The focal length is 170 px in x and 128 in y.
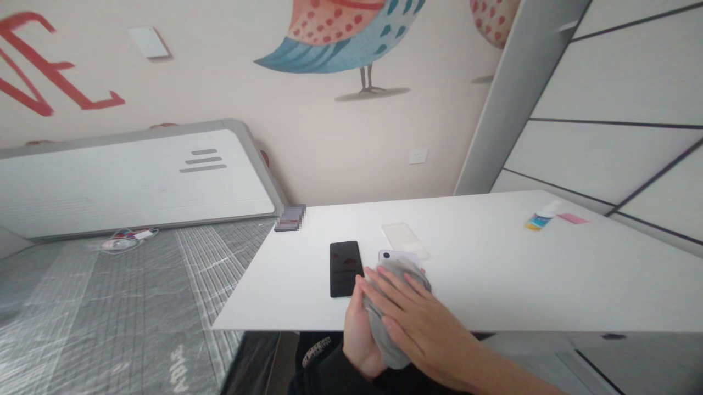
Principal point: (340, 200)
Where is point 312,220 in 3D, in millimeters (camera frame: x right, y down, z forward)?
(-93, 88, 572)

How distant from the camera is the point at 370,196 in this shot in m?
1.029

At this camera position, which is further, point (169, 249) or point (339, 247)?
point (169, 249)

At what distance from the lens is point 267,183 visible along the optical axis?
2.621 feet

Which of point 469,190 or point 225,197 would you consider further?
point 469,190

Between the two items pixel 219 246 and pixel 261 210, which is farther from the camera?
pixel 261 210

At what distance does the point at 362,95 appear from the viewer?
697 millimetres

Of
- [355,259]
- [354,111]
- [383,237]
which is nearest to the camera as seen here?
[355,259]

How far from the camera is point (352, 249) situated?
0.431m

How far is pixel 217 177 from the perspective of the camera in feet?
2.507

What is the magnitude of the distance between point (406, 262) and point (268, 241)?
15.09 inches

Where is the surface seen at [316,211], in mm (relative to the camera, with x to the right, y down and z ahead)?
(-89, 54, 633)

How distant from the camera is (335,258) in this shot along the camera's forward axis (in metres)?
0.415

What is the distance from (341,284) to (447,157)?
937mm

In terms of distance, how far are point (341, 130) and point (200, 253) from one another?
99.6 cm

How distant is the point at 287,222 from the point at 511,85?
3.297 feet

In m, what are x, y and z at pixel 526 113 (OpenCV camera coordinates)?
(0.647, -0.403, 0.608)

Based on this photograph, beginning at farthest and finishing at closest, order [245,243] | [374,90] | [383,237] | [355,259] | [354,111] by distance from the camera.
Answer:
[354,111] → [245,243] → [374,90] → [383,237] → [355,259]

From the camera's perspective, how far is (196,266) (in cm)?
68.0

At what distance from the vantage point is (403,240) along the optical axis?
44.9cm

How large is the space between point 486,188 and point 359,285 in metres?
0.952

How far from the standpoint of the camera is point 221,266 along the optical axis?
2.164 feet

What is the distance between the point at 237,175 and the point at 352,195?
1.930 ft
